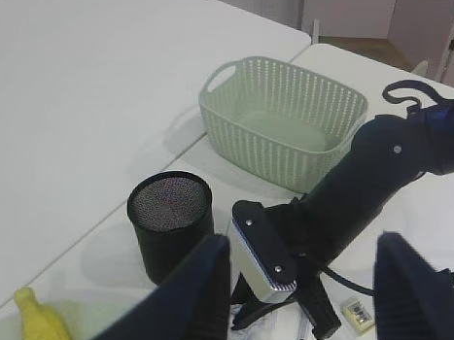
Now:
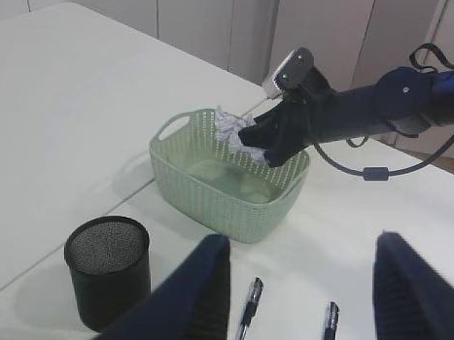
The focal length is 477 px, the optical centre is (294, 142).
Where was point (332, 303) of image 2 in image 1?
hidden
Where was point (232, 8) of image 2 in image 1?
out of view
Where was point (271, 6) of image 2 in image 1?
out of view
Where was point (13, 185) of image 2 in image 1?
[66, 146]
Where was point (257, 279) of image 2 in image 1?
hidden
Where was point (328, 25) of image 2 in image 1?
out of view
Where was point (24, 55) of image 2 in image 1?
[61, 16]
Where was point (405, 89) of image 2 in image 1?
moved
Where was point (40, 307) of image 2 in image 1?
[107, 266]
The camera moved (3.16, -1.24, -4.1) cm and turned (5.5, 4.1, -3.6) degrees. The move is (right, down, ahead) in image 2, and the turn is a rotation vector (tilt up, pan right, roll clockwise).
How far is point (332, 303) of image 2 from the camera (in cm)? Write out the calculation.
In image 1: hidden, so can't triangulate
Estimated depth ≈ 60.2 cm
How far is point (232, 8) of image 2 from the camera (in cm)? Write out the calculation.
In image 1: out of view, so can't triangulate
Estimated depth ≈ 176.8 cm
